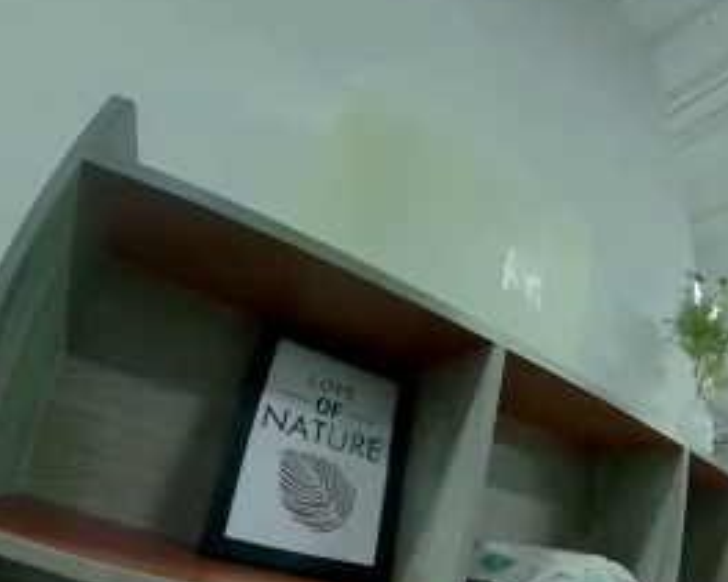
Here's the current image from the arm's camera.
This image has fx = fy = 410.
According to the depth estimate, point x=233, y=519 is 26.0 cm from the camera.
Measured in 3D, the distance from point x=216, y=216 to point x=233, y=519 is 20.7 cm.
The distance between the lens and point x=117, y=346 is 31.6 cm.
